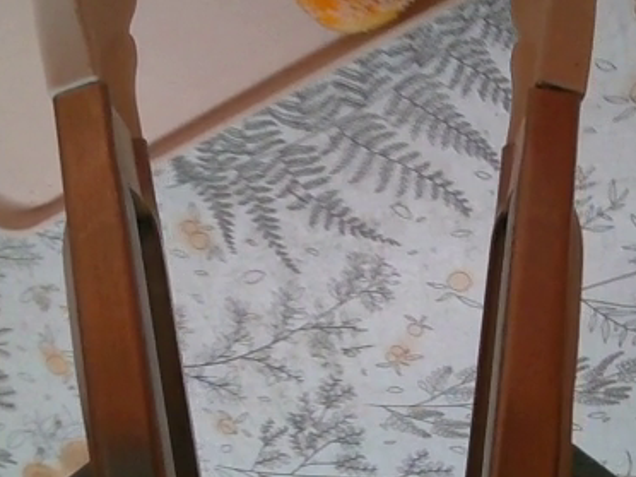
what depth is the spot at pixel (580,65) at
The spot at pixel (580,65) lies at roughly 7.9 cm from the camera.

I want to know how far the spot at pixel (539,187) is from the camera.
Measured from the camera, the spot at pixel (539,187) is 7.6 cm away.

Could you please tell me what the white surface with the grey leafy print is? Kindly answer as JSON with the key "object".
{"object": "tablecloth"}

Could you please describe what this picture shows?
Two orange-brown gripper fingers reach over a white cloth printed with grey ferns and small orange flowers, with part of a pale pink tray-like object holding something orange and yellow at the top.

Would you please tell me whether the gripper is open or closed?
The gripper is open.

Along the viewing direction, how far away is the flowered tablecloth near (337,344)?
The picture puts the flowered tablecloth near (337,344) at a depth of 27.1 cm.

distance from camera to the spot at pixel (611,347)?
The camera is separated from the spot at pixel (611,347) by 23.5 cm.

